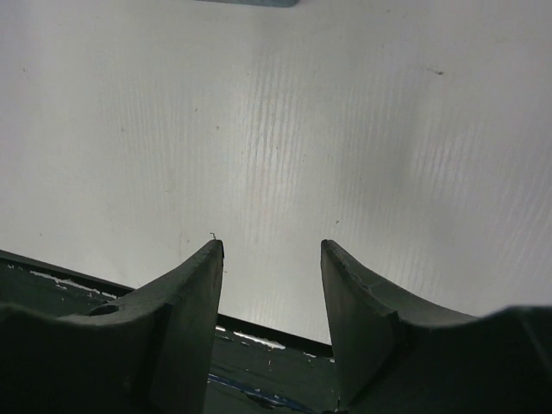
Of the spot at (458, 257) and the spot at (226, 180), the lower depth value goes to the spot at (458, 257).
The estimated distance from the spot at (486, 147) to the spot at (352, 128) is eight centimetres.
A straight line from the spot at (466, 274) to the spot at (297, 194) would be twelve centimetres long.
